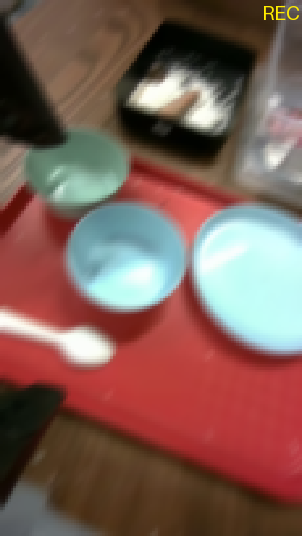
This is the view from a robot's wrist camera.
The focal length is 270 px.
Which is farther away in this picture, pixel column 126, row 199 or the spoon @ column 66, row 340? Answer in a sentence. That would be pixel column 126, row 199.
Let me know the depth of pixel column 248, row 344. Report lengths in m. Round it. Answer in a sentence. I'd estimate 0.28 m.
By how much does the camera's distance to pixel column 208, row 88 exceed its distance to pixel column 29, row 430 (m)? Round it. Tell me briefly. Just about 0.41 m.
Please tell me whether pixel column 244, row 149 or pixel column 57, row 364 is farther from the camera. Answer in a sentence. Pixel column 244, row 149 sits farther back.
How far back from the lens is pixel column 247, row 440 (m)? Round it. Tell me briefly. About 0.25 m.
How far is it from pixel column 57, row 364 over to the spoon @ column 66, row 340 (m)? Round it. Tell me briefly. Roughly 0.02 m.
